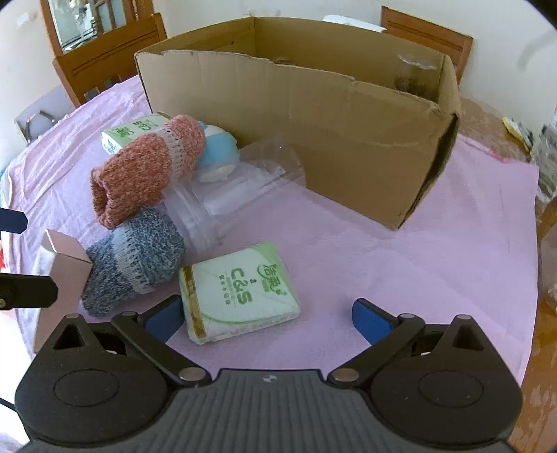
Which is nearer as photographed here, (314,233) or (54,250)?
(54,250)

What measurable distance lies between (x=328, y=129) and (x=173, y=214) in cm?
10.6

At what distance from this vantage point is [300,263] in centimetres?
17.0

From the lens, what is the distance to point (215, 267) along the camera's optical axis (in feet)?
0.446

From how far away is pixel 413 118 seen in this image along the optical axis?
110 millimetres

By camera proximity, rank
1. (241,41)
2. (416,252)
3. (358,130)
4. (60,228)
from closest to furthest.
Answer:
(358,130) → (416,252) → (60,228) → (241,41)

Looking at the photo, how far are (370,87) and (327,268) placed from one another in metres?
0.114

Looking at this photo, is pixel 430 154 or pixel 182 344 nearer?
pixel 430 154

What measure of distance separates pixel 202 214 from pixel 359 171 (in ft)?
0.340

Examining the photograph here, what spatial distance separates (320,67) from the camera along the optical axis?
307 millimetres

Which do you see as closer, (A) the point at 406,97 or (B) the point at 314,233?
(A) the point at 406,97

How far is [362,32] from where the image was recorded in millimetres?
233

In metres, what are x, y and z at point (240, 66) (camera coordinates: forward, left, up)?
(0.143, 0.018, 0.113)

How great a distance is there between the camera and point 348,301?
0.153 metres

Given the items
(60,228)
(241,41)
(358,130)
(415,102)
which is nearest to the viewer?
(415,102)

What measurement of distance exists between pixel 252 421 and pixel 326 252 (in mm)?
143

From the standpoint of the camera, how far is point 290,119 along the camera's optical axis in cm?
15.8

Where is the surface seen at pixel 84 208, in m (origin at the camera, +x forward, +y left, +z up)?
(0.213, 0.187, 0.031)

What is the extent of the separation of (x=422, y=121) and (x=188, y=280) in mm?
150

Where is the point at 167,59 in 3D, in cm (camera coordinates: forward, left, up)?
(17.1, 8.6, 15.4)

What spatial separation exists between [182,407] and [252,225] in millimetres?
154

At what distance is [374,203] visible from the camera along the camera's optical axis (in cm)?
17.5

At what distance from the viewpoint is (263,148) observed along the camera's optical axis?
184 mm
